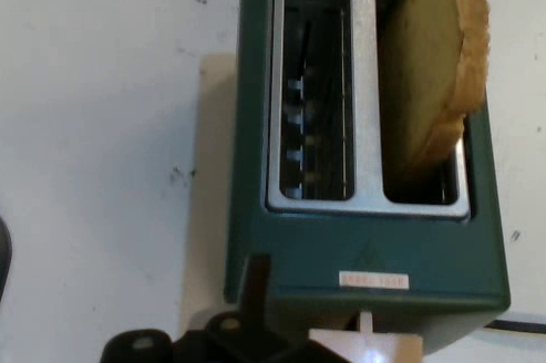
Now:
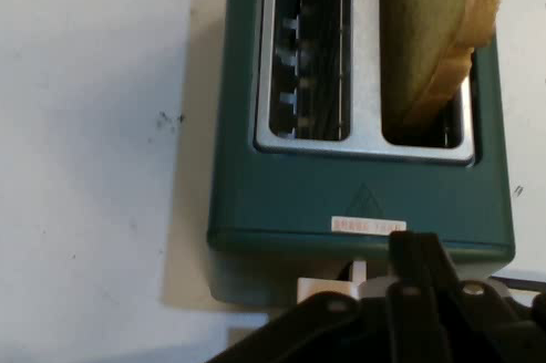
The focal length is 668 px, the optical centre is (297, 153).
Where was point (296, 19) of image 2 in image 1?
[300, 80]
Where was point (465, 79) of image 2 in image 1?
[459, 140]
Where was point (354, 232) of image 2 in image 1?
[361, 286]
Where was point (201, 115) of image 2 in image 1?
[211, 170]
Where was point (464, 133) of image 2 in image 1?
[460, 191]
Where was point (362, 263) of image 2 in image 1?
[368, 315]
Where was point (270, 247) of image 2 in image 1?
[283, 301]
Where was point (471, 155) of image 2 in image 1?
[466, 211]
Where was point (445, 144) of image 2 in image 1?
[443, 200]
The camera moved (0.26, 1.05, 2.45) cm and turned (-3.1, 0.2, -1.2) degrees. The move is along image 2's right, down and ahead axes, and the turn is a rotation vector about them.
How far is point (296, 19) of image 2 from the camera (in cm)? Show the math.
Same point in image 1: (300, 80)
Lens distortion: small
Without the rotation = (300, 80) rotated by (3.1, -0.2, 1.2) degrees = (300, 43)
Shift in y = 43 − 19 = 24 px
Pixels from centre = 43 − 153 = -110 px
Depth = (focal length × move down − pixels from centre × move ahead) / shift = (668 × 1.05 − (-110) × 2.45) / 24 = (701.4 − (-269.5)) / 24 = 970.9 / 24 = 40.5 cm
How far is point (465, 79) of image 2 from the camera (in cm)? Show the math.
Same point in image 1: (459, 140)
Lens distortion: small
Without the rotation = (459, 140) rotated by (3.1, -0.2, 1.2) degrees = (458, 107)
Shift in y = 107 − 79 = 28 px
Pixels from centre = 107 − 153 = -46 px
Depth = (focal length × move down − pixels from centre × move ahead) / shift = (668 × 1.05 − (-46) × 2.45) / 28 = (701.4 − (-112.7)) / 28 = 814.1 / 28 = 29.1 cm
